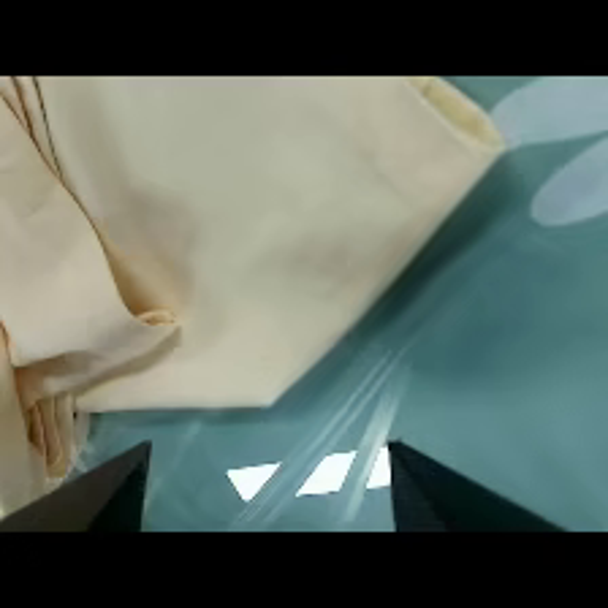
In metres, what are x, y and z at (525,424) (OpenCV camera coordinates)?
(0.075, 0.025, 0.179)

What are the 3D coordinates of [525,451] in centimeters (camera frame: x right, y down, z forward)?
(7.7, 3.4, 18.3)

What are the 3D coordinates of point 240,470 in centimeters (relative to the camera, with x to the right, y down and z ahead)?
(-1.0, 5.5, 25.8)

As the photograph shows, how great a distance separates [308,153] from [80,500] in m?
0.107

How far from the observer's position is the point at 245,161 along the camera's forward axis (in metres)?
0.182

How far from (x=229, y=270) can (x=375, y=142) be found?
0.068 metres

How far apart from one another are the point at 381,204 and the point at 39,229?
13.4cm

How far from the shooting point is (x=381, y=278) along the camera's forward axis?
177 mm

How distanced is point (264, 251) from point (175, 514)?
0.156 meters

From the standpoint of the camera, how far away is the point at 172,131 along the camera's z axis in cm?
19.0

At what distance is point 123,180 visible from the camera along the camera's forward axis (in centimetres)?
21.0

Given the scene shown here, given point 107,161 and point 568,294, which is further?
point 107,161

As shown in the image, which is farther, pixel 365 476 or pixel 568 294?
pixel 365 476

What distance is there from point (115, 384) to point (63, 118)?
0.105 m

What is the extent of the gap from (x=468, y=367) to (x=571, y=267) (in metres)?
0.042

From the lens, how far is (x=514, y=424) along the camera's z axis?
0.592 feet

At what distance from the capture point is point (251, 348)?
0.722ft

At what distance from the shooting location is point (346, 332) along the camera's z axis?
194 mm

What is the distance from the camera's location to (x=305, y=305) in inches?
7.82

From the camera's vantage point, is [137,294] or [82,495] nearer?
[82,495]

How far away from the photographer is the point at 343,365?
0.203 metres
